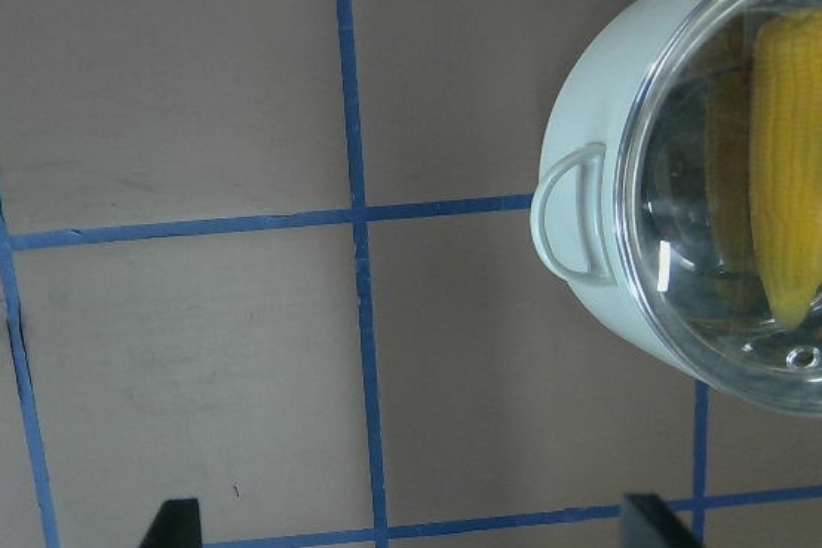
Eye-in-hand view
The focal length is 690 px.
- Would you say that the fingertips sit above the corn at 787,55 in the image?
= no
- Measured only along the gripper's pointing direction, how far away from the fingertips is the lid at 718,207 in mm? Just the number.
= 267
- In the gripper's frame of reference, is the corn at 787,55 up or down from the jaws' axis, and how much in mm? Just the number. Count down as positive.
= -148
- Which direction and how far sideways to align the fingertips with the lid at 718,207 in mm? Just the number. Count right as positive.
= 213
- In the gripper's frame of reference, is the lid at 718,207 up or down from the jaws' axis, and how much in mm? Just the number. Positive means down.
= -65
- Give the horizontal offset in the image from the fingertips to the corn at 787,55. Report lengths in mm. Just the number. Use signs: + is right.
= 223
